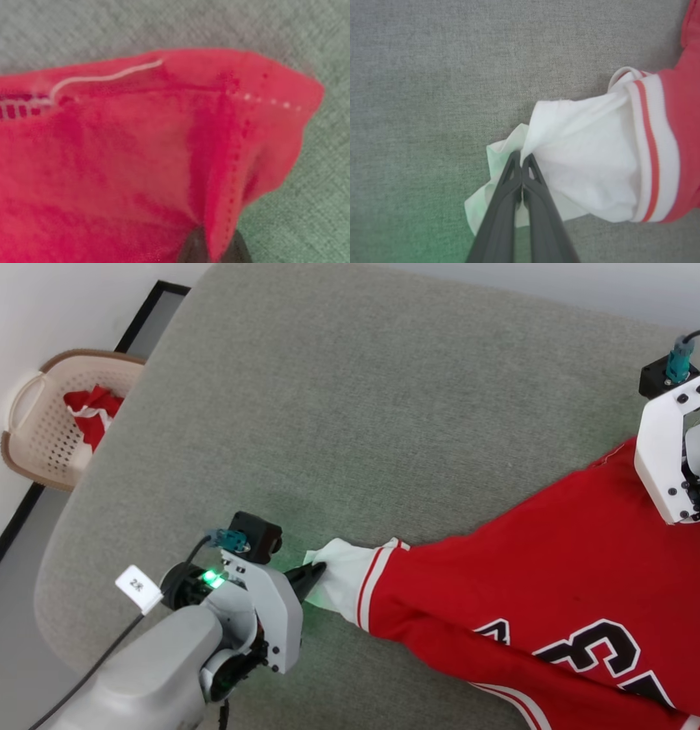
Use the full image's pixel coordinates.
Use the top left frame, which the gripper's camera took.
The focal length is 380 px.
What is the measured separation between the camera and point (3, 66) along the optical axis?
95mm

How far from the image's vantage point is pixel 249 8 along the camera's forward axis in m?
0.09

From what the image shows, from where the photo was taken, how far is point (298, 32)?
0.09 m

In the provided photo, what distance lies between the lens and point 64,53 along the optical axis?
9.5 cm

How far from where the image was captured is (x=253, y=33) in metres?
0.09

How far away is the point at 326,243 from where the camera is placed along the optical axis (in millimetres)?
95

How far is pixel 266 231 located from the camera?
9.6 centimetres
